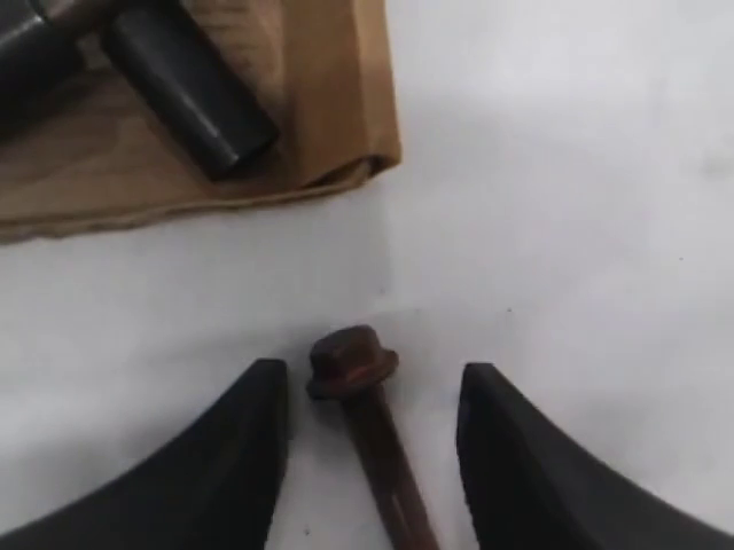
Please tell me the depth of the spot at pixel column 583, row 479 as seen from the camera. Give it in mm. A rough figure will do.
~75 millimeters.
From where the camera stands, is the spot at pixel column 229, row 49 or the spot at pixel column 642, row 355 closer?
The spot at pixel column 229, row 49.
How far into the scene is the spot at pixel column 257, row 509, counting from the camera in mm? A rough figure will do.
~97 millimeters.
Measure the spot at pixel column 126, row 320 to the spot at pixel column 257, row 509, straight line. Give it in mm. A rough figure will do.
~51 millimeters.
